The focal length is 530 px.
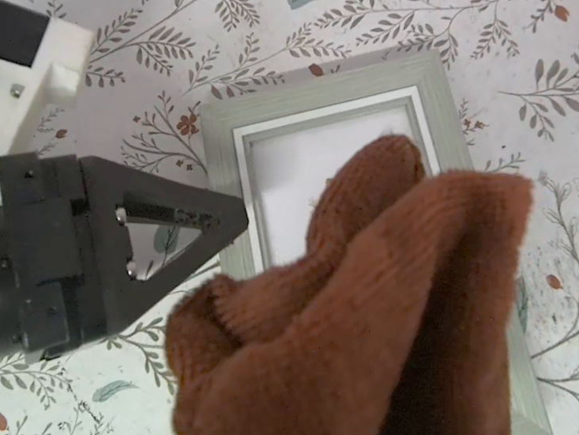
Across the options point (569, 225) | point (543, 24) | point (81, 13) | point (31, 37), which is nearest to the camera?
point (31, 37)

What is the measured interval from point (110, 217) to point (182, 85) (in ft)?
0.470

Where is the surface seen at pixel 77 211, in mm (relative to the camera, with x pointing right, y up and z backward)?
(-81, 4, -208)

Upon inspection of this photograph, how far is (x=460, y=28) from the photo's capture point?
1.035 feet

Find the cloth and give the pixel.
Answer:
[347, 304]

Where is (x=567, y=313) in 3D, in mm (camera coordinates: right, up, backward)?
(147, -45, -282)

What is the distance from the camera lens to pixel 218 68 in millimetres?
331

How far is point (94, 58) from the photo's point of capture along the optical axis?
34.2 centimetres

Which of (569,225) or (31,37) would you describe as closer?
(31,37)

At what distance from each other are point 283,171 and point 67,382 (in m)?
0.160

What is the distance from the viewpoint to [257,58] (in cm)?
32.9

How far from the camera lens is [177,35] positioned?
1.111 feet

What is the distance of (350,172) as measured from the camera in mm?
103

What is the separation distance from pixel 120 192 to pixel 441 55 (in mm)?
207

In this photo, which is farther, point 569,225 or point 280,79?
point 280,79

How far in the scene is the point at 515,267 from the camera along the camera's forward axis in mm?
89

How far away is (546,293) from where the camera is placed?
0.285m

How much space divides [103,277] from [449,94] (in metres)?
0.214
